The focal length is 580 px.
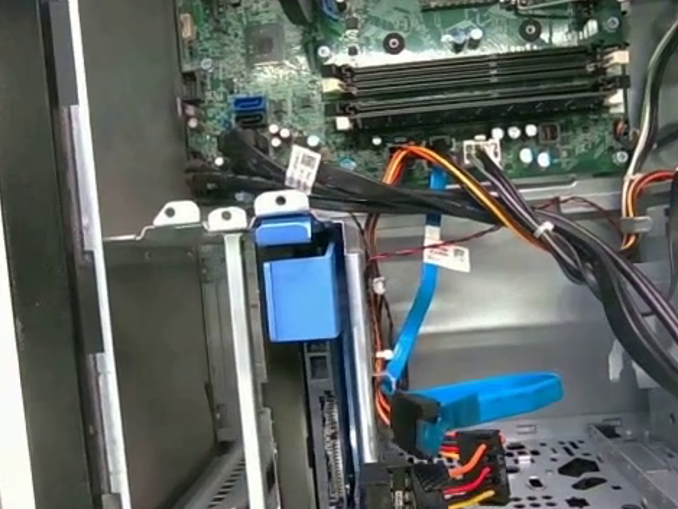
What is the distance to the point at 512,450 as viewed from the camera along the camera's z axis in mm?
316

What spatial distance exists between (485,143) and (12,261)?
21.5 cm

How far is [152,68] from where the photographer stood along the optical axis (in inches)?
11.09

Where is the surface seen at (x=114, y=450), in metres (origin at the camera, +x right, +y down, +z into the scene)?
(-0.069, 0.061, 0.178)

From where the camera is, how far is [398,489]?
0.142 meters

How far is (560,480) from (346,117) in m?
0.209

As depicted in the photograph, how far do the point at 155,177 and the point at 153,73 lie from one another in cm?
5.4

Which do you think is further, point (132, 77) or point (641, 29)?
point (641, 29)

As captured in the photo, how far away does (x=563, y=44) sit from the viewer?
1.012 feet

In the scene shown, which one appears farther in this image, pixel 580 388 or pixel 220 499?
pixel 580 388

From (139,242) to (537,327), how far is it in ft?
0.763

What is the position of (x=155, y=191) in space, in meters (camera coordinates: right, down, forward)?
(-0.084, -0.029, 0.267)

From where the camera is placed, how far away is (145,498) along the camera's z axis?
0.217 m

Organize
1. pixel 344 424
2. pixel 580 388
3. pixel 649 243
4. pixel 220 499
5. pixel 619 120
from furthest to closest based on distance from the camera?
pixel 580 388, pixel 619 120, pixel 649 243, pixel 220 499, pixel 344 424

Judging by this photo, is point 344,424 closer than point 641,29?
Yes

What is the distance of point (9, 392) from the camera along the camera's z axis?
1.194 ft

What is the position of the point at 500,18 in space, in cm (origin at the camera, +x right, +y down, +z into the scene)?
(8.8, -12.9, 31.2)

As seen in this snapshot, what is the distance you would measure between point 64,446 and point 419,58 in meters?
0.252

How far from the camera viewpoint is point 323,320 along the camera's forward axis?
0.601 ft

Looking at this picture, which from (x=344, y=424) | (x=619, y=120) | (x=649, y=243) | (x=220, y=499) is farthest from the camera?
(x=619, y=120)

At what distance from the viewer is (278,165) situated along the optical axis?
0.259m

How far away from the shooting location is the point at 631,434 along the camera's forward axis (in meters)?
0.315

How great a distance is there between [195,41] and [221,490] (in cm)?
23.7
